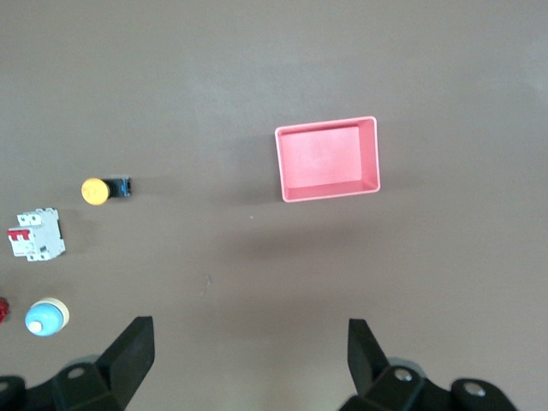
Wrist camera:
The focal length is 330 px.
- What's the distance to the surface at (x=373, y=277) from the camera position, in cm?
- 58.7 cm.
- What's the range from the camera to the surface at (x=164, y=375), in cm?
- 62.5 cm.
- Estimate the distance between the camera and the table near (x=249, y=338). (in cm)
- 61.0 cm.
